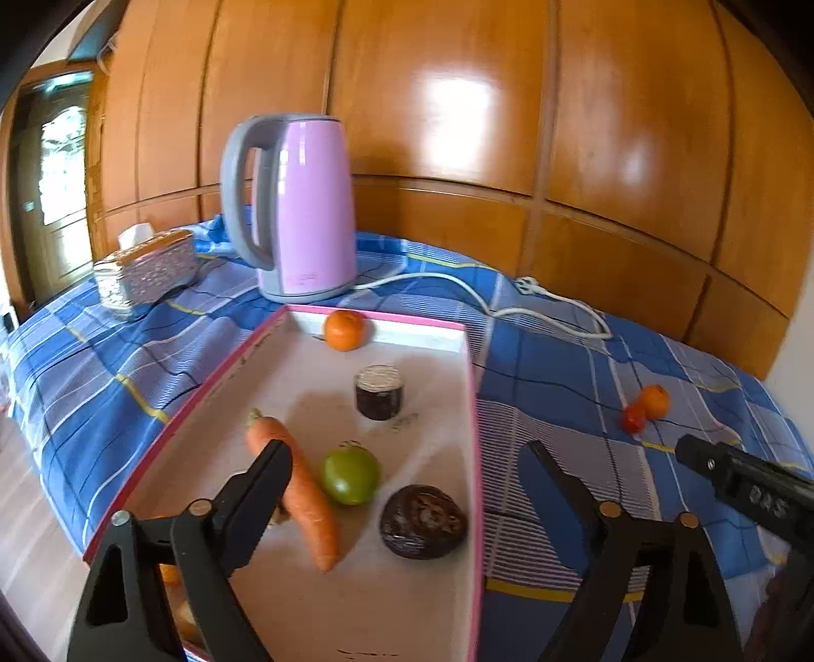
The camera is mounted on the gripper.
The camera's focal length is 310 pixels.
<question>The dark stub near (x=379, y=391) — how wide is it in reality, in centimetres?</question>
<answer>About 3.4 cm.</answer>
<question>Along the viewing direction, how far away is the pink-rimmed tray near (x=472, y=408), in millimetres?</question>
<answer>About 201 mm.</answer>
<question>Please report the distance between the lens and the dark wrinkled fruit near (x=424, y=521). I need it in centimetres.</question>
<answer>About 13.5 cm.</answer>
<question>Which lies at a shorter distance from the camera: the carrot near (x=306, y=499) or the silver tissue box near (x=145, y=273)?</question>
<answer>The carrot.</answer>
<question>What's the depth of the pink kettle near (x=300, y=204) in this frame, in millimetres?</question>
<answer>About 318 mm.</answer>
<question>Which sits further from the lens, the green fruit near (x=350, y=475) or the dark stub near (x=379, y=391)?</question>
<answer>The dark stub.</answer>
